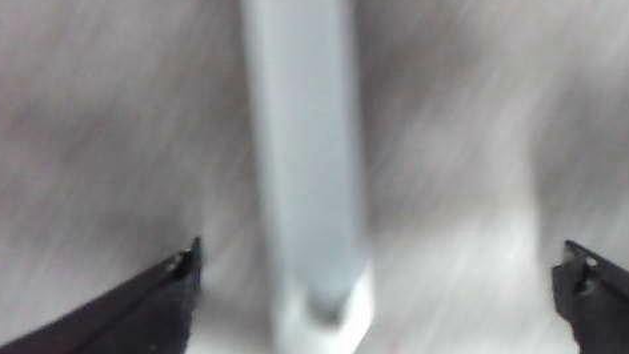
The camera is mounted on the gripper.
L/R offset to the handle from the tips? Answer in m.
0.019 left
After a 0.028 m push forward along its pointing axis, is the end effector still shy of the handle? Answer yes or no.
No.
